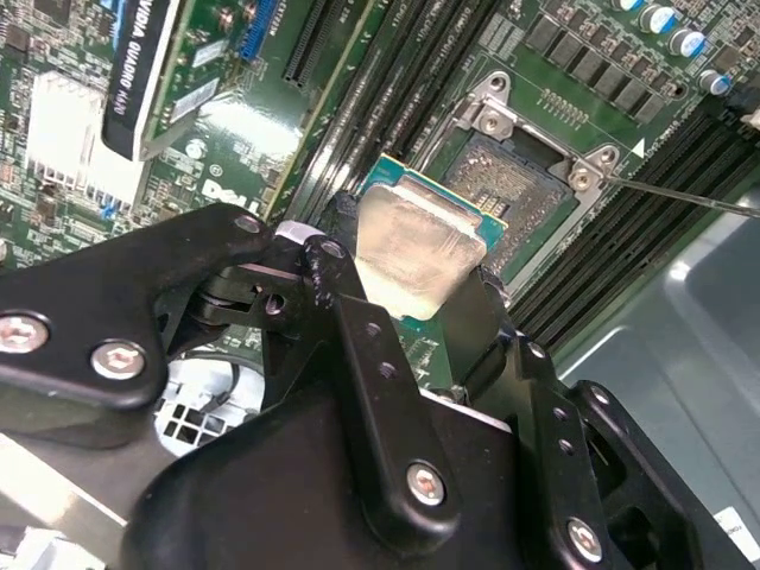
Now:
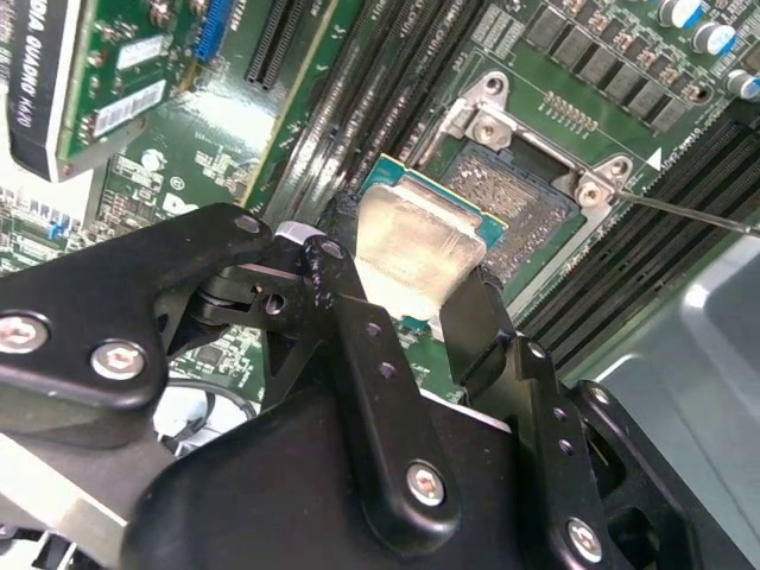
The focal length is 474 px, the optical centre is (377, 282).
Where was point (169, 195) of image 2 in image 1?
[208, 181]
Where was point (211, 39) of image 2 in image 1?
[255, 43]
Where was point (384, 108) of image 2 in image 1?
[401, 103]
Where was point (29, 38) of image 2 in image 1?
[131, 43]
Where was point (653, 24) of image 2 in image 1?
[635, 30]
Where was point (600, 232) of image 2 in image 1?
[591, 213]
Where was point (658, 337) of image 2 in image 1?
[645, 310]
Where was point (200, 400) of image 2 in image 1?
[224, 374]
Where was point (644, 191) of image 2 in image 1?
[630, 177]
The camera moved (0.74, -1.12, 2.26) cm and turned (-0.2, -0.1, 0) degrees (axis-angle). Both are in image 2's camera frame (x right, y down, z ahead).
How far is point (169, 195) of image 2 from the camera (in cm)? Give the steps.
Match in image 1: (208, 181)
Lens distortion: small
Without the rotation = (208, 181) rotated by (0.2, 0.1, 0) degrees = (209, 179)
Shift in x = 209 - 169 = 40 px
Pixels from centre = 209 - 377 = -168 px
Depth = (focal length * move right - pixels from centre * move ahead) / shift = (474 * 0.74 - (-168) * 2.26) / 40 = (350.76 - (-379.68)) / 40 = 730.44 / 40 = 18.3 cm
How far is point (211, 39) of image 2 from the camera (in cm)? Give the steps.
Match in image 1: (255, 43)
Lens distortion: small
Without the rotation = (255, 43) rotated by (0.2, 0.1, 0) degrees = (256, 41)
Shift in x = 256 - 211 = 45 px
Pixels from centre = 256 - 377 = -121 px
Depth = (focal length * move right - pixels from centre * move ahead) / shift = (474 * 0.74 - (-121) * 2.26) / 45 = (350.76 - (-273.46)) / 45 = 624.22 / 45 = 13.9 cm
